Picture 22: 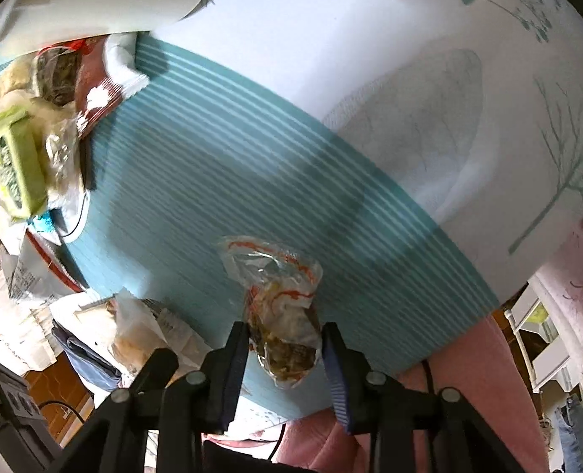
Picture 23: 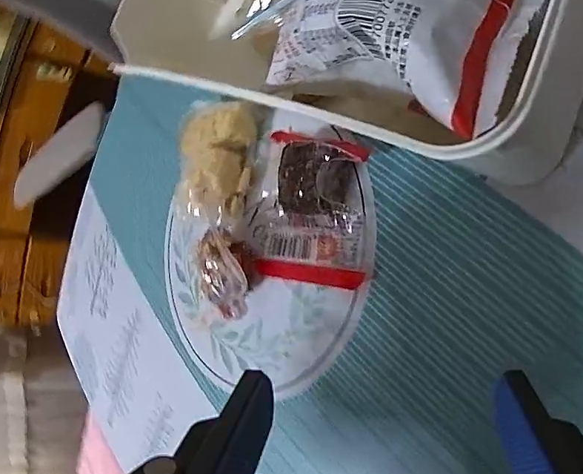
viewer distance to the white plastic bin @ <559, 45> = 10.5 centimeters.
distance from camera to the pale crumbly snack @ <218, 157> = 28.9 centimeters.
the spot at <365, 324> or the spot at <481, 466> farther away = The spot at <365, 324>.
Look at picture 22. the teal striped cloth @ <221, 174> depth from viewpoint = 11.9 centimeters.
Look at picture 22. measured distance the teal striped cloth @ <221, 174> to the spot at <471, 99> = 11.9 centimeters.
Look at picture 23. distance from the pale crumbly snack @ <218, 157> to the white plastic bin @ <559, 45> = 22.1 centimeters.
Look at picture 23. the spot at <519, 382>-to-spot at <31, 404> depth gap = 125.1 centimeters.
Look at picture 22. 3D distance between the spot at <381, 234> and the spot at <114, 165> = 16.0 centimeters.
